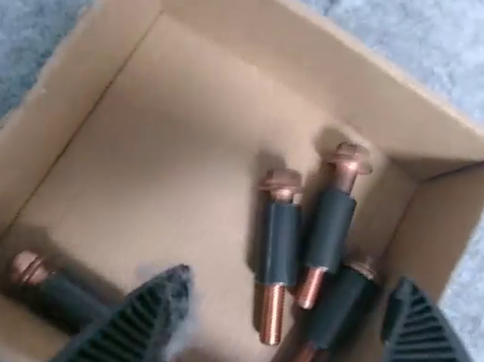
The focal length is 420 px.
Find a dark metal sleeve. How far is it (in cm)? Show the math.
Position in the image: (336, 206)
Edge pixels: (318, 267), (339, 191)
Size in the image = √((339 - 318)² + (267 - 191)²) = 79 px
Physical size ≈ 3.5 cm
Distance = focal length × physical size / size in the image = 420 × 3.5 / 79 = 18.6 cm
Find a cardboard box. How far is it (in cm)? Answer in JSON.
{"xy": [189, 83], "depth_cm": 20.3}
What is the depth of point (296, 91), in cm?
20.4
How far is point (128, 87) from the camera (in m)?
0.198
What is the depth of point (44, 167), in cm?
18.0
